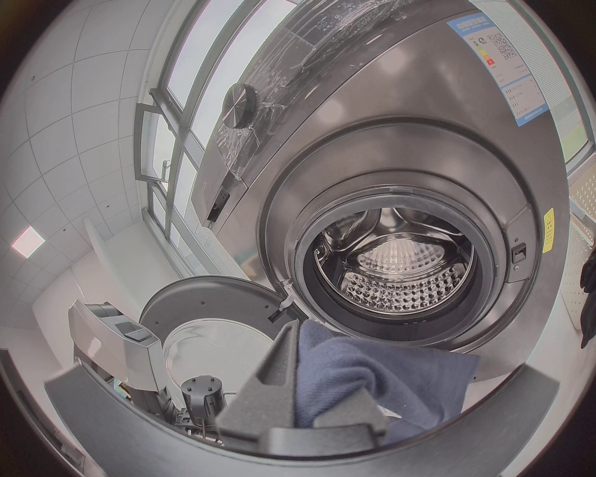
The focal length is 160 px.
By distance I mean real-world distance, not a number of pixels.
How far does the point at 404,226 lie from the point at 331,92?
41.8 centimetres

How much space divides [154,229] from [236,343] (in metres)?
4.158

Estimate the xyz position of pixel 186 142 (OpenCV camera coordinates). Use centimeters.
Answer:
(-109.9, -93.6, 123.8)

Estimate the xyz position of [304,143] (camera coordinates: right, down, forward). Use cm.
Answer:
(0.7, -10.3, 16.1)

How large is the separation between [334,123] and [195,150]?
1.686m

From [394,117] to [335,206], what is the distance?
11.3 cm

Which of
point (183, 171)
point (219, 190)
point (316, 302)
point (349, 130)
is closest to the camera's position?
point (349, 130)

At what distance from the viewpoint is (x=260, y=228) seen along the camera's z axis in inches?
10.81

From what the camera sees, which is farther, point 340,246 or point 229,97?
point 340,246

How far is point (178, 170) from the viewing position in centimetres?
167.3

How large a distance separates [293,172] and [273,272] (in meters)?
0.216

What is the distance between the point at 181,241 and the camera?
2899mm

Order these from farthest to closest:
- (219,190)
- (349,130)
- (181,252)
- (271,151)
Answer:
(181,252)
(219,190)
(271,151)
(349,130)

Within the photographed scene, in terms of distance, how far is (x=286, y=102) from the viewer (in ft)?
0.454

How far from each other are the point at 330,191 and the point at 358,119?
0.283ft

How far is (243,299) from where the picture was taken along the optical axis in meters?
0.296

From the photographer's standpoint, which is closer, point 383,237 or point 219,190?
point 219,190

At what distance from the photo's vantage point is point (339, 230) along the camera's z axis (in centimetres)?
55.6

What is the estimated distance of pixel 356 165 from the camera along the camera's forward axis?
15.6 cm

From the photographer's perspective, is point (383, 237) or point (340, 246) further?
point (340, 246)

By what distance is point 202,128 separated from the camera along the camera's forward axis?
121.8cm

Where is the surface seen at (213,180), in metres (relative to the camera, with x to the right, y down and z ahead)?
(-0.151, -0.102, 0.259)

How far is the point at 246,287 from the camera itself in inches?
12.06
